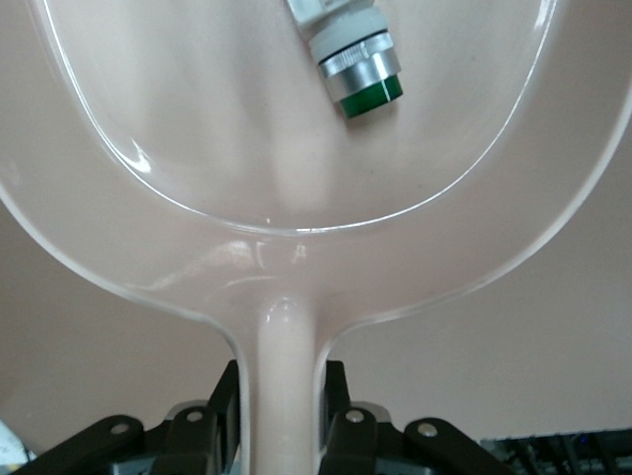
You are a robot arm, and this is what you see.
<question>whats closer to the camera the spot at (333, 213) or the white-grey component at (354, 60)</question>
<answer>The white-grey component at (354, 60) is the nearer one.</answer>
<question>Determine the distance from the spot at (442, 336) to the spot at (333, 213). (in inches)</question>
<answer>It's about 14 in.</answer>
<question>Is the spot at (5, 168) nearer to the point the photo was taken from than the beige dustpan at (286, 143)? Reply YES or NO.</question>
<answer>YES</answer>
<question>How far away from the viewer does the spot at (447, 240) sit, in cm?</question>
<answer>Depth: 15 cm.</answer>
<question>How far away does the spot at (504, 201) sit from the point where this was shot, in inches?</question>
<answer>6 in from the camera.</answer>
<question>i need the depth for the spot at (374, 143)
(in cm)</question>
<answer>I'd estimate 17 cm.</answer>
